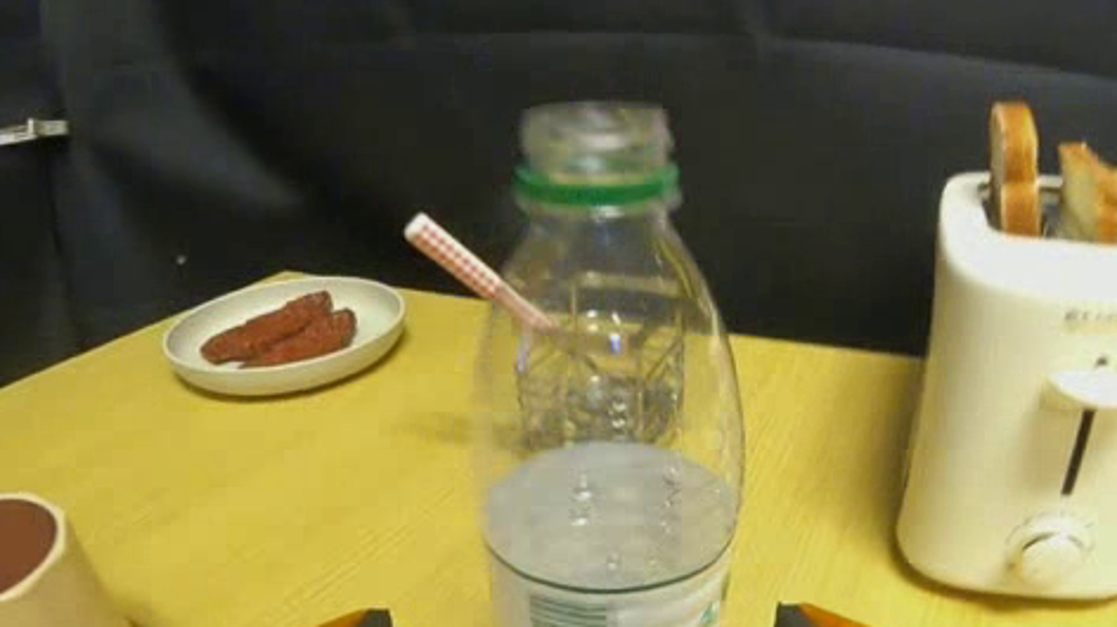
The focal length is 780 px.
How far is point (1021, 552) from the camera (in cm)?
25.3
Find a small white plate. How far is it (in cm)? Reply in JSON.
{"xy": [247, 382], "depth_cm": 52.4}
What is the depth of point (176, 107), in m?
0.892
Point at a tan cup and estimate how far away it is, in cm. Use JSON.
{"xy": [5, 613], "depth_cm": 17.0}
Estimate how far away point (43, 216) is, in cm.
94.6
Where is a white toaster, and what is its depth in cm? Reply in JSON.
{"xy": [1089, 330], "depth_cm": 22.7}
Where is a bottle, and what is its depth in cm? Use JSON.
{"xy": [604, 393], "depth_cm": 14.5}
